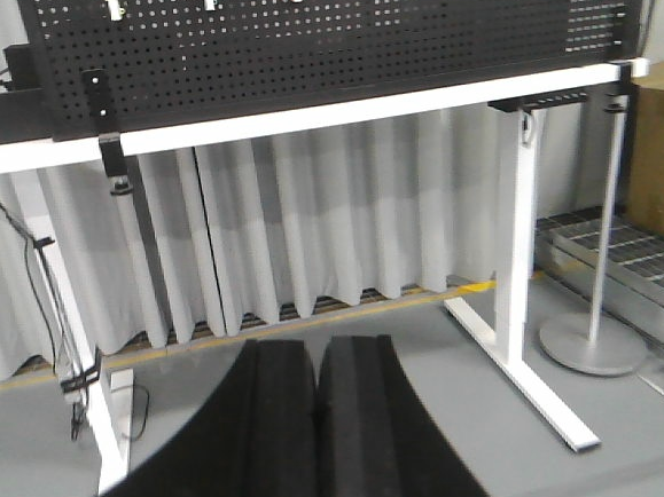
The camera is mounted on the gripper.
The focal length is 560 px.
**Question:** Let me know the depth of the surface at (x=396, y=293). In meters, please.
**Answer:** 1.92 metres

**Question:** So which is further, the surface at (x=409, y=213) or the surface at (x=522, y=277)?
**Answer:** the surface at (x=409, y=213)

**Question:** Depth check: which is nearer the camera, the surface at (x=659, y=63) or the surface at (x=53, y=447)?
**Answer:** the surface at (x=53, y=447)

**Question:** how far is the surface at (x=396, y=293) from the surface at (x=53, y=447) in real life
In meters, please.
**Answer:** 1.10 metres

